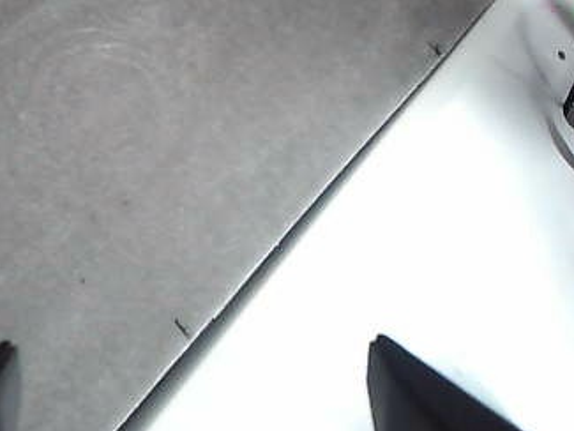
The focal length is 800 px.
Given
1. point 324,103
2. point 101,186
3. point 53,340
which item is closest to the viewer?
point 53,340

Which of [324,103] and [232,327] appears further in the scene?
[324,103]

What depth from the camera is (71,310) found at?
302 millimetres

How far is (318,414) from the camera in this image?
353 mm

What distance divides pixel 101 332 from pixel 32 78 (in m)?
0.106

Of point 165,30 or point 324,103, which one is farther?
point 324,103

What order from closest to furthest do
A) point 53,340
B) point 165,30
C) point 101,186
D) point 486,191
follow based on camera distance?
point 53,340
point 101,186
point 165,30
point 486,191

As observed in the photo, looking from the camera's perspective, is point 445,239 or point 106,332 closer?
point 106,332

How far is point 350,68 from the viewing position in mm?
409

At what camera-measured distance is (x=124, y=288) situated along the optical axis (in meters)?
0.316

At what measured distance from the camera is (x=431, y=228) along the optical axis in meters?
0.414

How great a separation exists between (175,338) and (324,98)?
0.470 ft

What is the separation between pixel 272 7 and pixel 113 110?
0.106 m

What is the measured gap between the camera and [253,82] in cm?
37.4

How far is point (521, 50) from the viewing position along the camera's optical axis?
1.595ft

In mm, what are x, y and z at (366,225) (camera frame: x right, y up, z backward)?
(38, -4, -392)

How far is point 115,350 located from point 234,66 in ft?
0.467

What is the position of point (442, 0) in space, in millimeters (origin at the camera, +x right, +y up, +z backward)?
(87, 121, -458)

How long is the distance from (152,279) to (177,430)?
59 millimetres

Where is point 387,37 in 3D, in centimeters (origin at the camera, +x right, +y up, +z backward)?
(5.3, 9.4, -42.8)

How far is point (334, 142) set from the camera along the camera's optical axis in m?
0.393

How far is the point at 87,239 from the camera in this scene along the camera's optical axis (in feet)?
1.022

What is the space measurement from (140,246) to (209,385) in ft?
0.206
